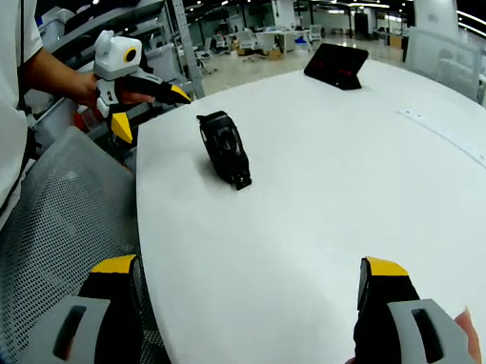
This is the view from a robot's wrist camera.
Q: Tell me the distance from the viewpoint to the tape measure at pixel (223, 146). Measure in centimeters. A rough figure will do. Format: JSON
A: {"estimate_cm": 27}
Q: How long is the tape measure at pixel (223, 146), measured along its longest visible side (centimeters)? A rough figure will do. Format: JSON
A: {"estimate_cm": 11}
